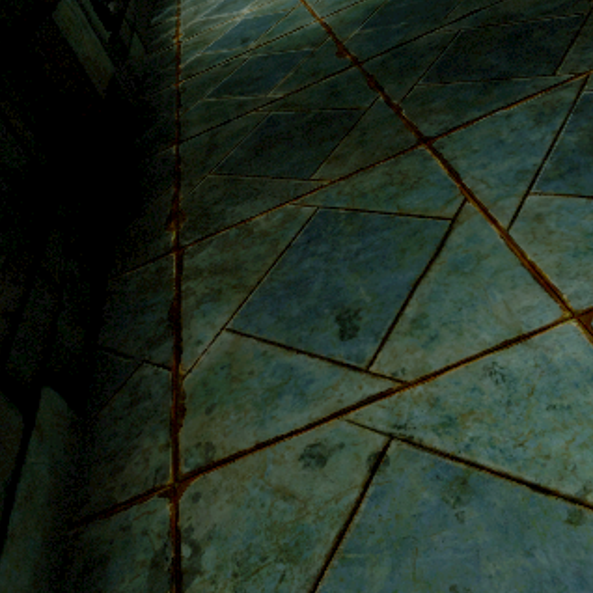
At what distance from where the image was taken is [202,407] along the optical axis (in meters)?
1.39

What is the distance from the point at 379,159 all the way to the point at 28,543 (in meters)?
1.37

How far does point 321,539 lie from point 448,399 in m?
0.34

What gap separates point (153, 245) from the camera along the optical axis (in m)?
2.02

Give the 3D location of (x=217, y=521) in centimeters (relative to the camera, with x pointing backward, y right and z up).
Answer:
(-116, -14, -41)

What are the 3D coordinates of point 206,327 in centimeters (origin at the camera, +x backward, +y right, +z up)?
(-159, -23, -8)

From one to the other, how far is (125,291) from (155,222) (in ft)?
1.19

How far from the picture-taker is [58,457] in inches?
53.2

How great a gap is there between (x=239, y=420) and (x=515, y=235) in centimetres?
76

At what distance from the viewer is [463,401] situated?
3.71 ft

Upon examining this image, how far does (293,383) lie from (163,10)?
15.4ft

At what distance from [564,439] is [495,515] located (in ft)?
0.57

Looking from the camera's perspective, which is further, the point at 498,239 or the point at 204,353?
the point at 204,353

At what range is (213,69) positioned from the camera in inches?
127

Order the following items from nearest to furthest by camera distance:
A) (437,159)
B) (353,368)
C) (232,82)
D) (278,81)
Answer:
(353,368) < (437,159) < (278,81) < (232,82)

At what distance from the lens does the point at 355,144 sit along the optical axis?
200 centimetres

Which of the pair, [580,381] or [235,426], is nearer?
[580,381]

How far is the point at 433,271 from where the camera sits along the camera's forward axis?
141cm

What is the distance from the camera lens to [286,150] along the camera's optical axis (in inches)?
85.2

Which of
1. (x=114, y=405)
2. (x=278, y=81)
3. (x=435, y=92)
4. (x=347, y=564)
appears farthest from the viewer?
(x=278, y=81)

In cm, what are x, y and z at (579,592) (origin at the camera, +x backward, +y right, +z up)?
(-85, 39, -40)

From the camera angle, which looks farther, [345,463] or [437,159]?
[437,159]

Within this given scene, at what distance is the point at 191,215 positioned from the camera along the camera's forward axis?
2074 mm
